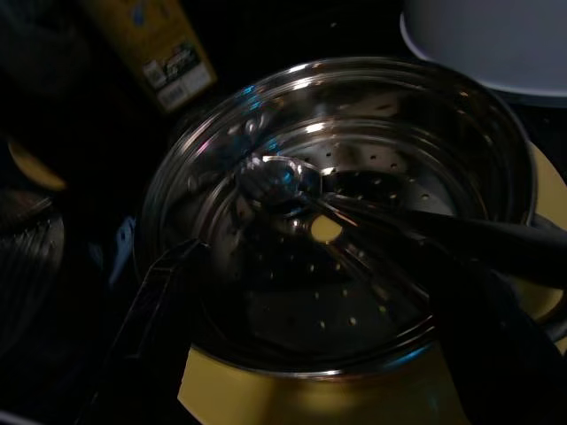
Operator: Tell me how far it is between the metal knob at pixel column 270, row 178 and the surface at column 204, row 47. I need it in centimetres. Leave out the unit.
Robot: 18.3
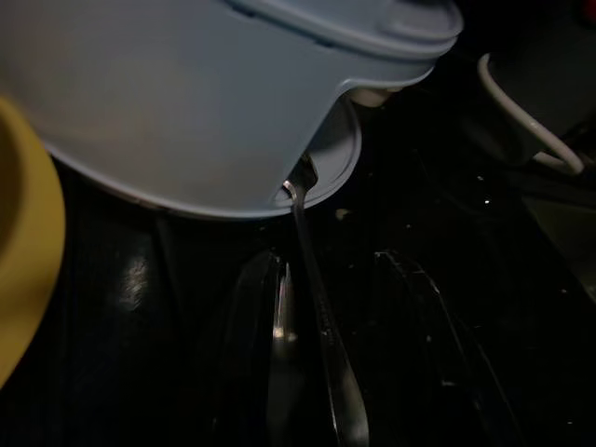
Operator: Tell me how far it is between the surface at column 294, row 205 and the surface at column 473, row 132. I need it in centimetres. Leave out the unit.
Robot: 20.4
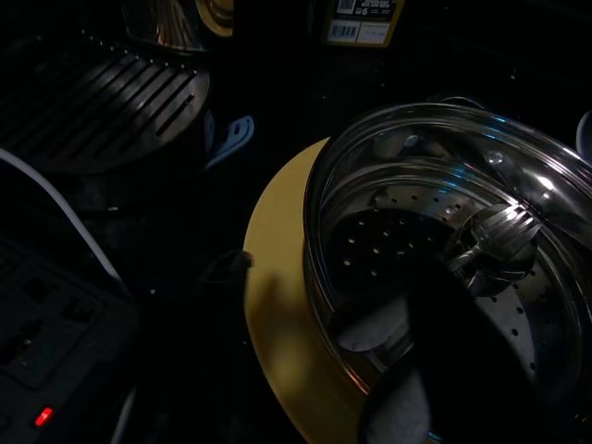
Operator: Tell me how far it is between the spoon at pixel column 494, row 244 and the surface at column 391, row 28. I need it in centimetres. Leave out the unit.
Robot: 23.2
